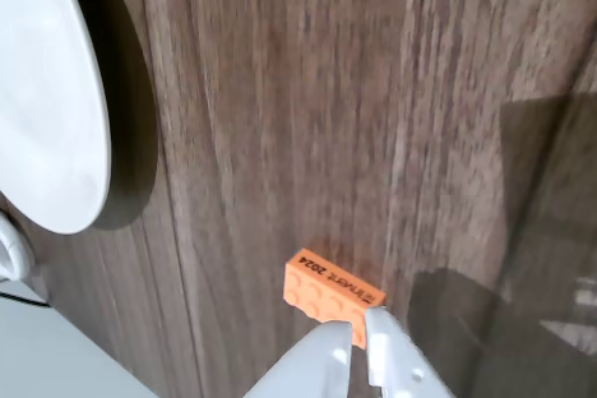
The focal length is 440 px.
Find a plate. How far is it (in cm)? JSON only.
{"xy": [9, 69], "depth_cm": 25.2}
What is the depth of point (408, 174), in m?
0.128
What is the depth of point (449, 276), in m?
0.132
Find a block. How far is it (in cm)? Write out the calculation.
Pixel: (331, 283)
Endpoints: (316, 320), (346, 272)
Apparent size = sqrt((346 - 316)^2 + (320 - 272)^2) = 57 px
Real size: about 2.1 cm
Distance = focal length * real size / apparent size = 440 * 2.1 / 57 = 16.2 cm
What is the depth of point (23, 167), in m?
0.273
